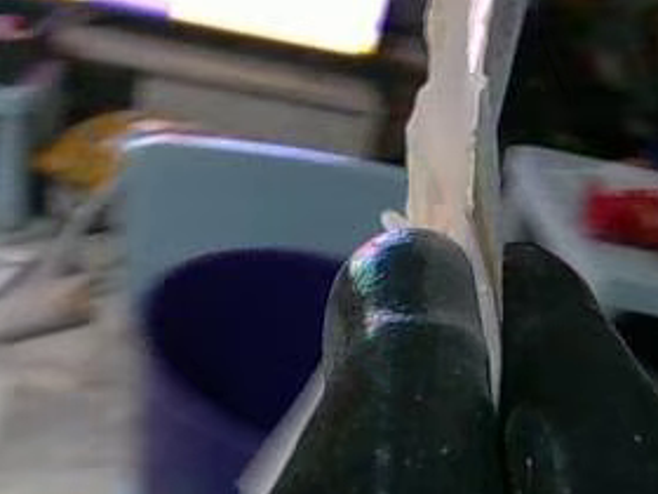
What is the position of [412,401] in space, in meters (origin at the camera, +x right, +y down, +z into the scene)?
(0.006, 0.011, 0.067)

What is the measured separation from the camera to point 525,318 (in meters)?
0.08

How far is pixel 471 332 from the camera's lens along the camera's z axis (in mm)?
77

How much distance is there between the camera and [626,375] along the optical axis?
2.81 inches

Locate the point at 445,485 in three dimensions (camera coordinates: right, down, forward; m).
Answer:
(0.008, 0.015, 0.062)

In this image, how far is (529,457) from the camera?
6.5 cm

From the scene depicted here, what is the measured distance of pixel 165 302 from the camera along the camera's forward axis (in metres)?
0.77

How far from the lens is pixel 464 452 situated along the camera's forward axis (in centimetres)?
6.5

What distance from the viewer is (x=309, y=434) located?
0.07m

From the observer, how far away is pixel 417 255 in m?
0.08

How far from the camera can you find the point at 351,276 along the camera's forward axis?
8.8cm
